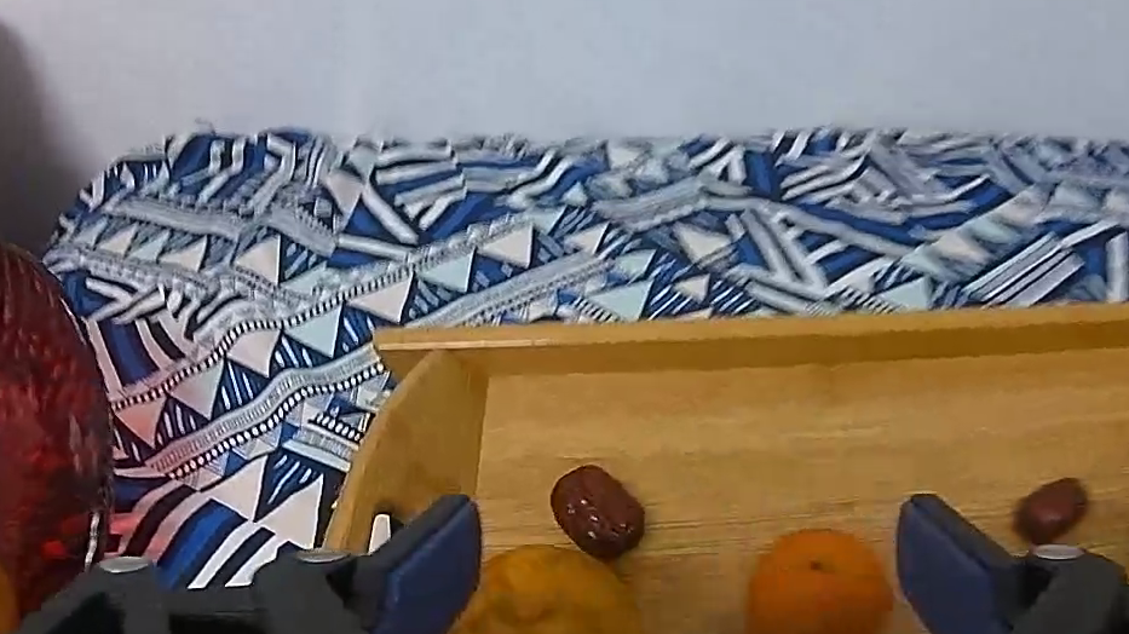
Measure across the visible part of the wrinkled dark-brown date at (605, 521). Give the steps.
True size ~ 3.1 cm
Edges: (562, 477), (632, 548)
Apparent size = sqrt((632 - 562)**2 + (548 - 477)**2) = 100 px
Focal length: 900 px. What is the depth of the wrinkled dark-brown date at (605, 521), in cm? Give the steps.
Distance from the camera = focal length * true size / apparent size = 900 * 3.1 / 100 = 27.9 cm
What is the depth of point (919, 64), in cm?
56.7
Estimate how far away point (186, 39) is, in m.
0.496
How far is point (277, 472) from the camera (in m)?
0.312
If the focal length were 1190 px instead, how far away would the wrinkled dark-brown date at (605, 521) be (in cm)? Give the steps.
Distance from the camera = focal length * true size / apparent size = 1190 * 3.1 / 100 = 36.9 cm
